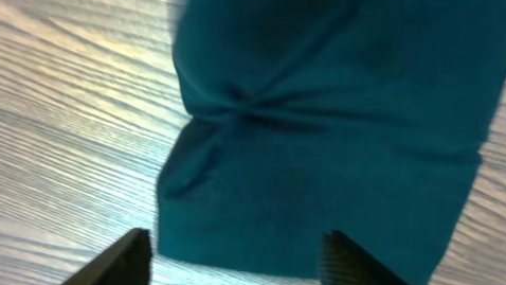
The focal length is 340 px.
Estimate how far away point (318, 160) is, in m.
0.215
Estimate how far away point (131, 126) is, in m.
0.233
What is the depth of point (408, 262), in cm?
22.3
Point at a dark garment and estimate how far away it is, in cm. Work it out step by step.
Position in the image: (348, 28)
Edges: (178, 78), (493, 114)
Size in the image = sqrt((493 - 178)**2 + (114 - 78)**2) = 317 px
Physical size ~ 18.4 cm
Depth = focal length * physical size / size in the image = 340 * 18.4 / 317 = 19.7 cm
